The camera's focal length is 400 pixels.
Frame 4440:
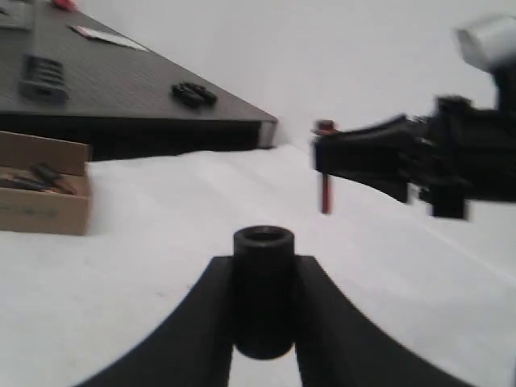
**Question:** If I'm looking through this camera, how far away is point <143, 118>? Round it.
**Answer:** ~72 centimeters

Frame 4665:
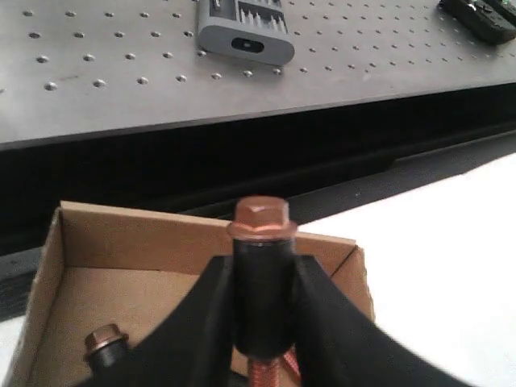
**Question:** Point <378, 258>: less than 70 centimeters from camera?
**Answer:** Yes

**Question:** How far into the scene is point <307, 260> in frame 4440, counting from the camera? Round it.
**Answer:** ~11 centimeters

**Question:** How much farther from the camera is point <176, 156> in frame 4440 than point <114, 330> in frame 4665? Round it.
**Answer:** 62 centimeters

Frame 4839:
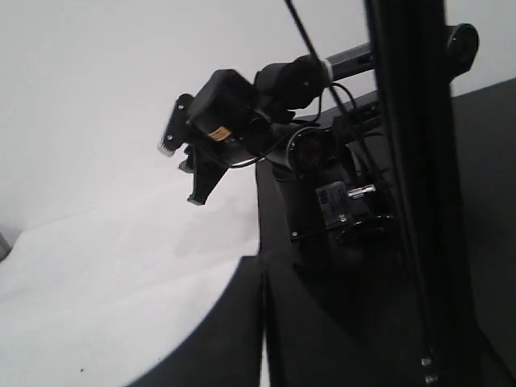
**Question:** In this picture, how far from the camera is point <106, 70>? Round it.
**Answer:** ~81 centimeters

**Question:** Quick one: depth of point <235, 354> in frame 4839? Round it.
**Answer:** ~7 centimeters

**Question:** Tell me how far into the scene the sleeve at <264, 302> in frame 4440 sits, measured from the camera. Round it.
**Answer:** ~10 centimeters

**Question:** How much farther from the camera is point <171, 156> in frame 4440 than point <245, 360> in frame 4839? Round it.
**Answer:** 73 centimeters

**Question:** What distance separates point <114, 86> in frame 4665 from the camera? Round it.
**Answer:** ~23 centimeters

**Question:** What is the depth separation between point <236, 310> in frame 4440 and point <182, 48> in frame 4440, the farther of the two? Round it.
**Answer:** ~113 centimeters

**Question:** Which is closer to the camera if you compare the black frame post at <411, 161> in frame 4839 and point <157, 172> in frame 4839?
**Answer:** The black frame post at <411, 161> in frame 4839

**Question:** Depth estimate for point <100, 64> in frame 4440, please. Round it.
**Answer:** ~96 centimeters

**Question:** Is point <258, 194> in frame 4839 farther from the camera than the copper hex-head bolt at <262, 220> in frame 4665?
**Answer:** Yes

